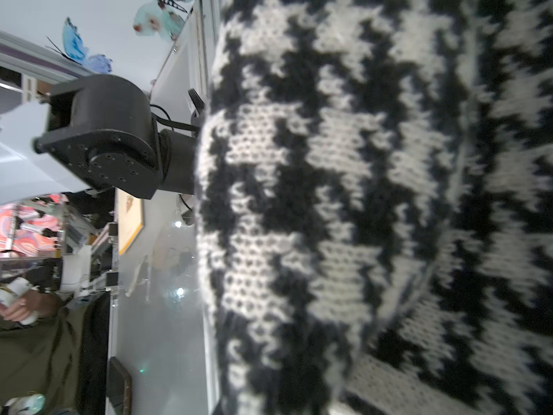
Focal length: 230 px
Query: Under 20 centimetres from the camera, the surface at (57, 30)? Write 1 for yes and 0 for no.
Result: 0
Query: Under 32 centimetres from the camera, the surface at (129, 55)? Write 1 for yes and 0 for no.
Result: 0
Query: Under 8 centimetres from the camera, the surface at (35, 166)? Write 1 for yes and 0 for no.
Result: 0
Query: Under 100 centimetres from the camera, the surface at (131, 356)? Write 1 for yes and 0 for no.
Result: 1
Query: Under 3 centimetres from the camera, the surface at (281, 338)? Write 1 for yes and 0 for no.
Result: 0
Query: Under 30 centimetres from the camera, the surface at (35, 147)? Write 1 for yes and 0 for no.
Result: 1
